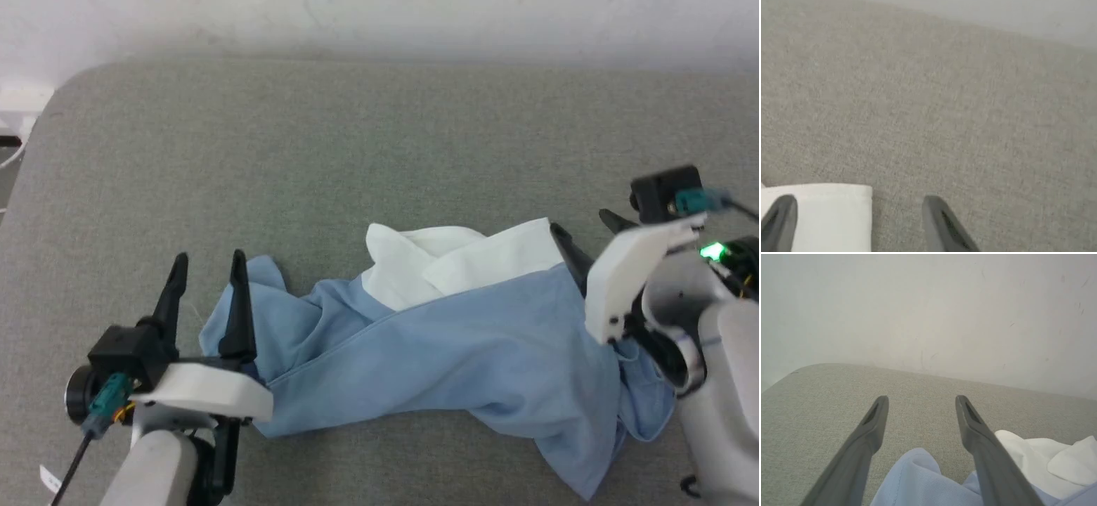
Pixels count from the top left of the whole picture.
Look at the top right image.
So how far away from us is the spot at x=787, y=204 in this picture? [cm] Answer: 9.4 centimetres
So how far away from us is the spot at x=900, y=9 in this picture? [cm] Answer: 32.1 centimetres
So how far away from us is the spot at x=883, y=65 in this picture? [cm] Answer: 26.0 centimetres
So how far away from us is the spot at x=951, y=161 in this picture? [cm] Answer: 21.1 centimetres
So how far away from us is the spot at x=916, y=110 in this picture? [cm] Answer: 23.3 centimetres
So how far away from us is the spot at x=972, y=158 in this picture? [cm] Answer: 21.5 centimetres
